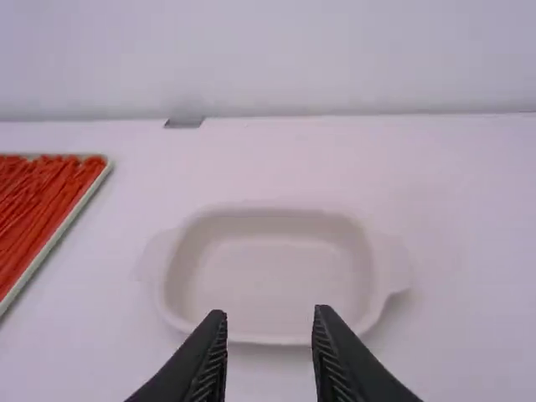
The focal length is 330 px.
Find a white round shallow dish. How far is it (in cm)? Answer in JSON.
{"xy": [261, 264], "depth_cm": 33.4}
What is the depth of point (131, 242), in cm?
37.3
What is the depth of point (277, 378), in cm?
25.7
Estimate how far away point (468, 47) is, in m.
0.461
